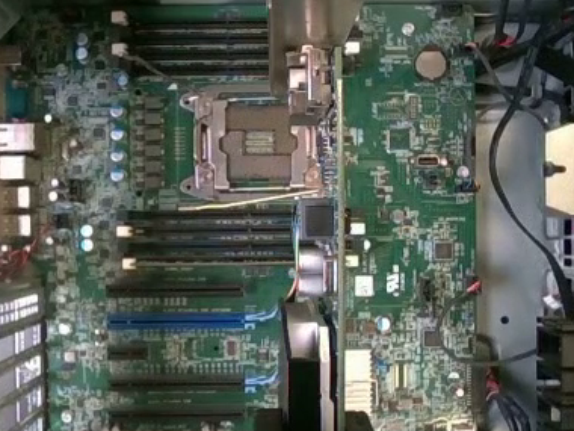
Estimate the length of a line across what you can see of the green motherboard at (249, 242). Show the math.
Actual span ≈ 28.7 cm
Opposite edges: (38, 253), (474, 232)
Span in the image = sqrt((474 - 38)^2 + (253 - 232)^2) = 437 px
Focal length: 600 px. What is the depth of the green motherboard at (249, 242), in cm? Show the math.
Distance = focal length * actual span / span in the image = 600 * 28.7 / 437 = 39.4 cm
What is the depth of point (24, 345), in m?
0.36
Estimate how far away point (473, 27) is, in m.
0.39
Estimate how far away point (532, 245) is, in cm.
40.7
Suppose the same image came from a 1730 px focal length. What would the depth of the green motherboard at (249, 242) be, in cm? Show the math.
Distance = focal length * actual span / span in the image = 1730 * 28.7 / 437 = 113.6 cm
